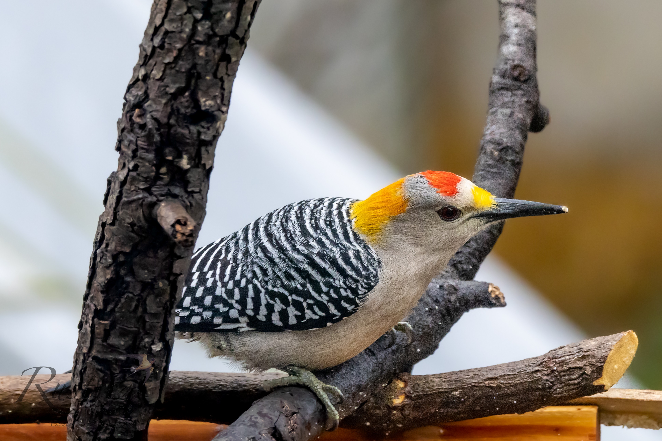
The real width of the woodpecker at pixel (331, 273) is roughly 8.0 cm.
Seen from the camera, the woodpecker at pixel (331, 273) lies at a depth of 29.1 cm.
